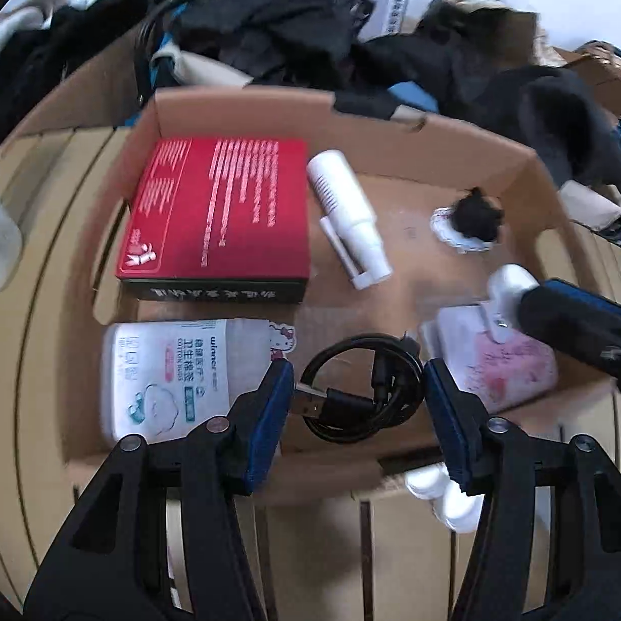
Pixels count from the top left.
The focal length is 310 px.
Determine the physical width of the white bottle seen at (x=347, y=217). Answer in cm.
Best guess: 3.5 centimetres.

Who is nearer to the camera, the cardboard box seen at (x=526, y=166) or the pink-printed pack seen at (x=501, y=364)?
Should be the pink-printed pack.

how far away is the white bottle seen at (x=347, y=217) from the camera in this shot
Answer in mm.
The camera is 190 millimetres from the white bottle seen at (x=347, y=217).

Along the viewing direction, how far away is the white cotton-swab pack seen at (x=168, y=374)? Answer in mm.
I'd say 107 millimetres.

